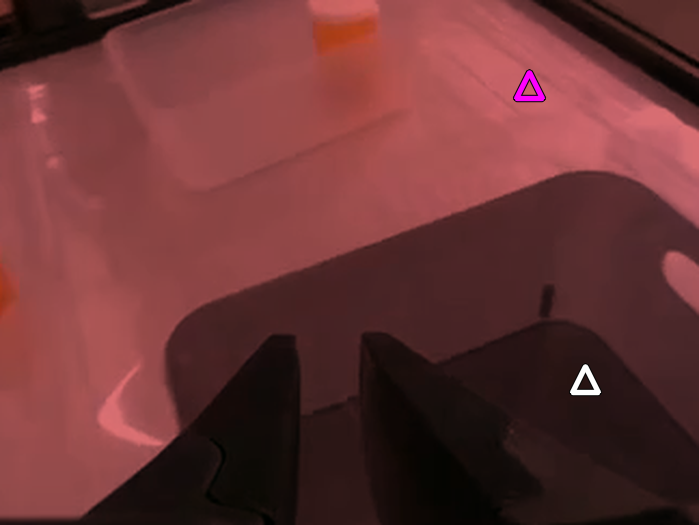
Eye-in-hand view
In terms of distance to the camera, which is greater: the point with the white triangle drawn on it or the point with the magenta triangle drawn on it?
point with the magenta triangle drawn on it

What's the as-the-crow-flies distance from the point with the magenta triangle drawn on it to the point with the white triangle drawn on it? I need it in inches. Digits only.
9.1

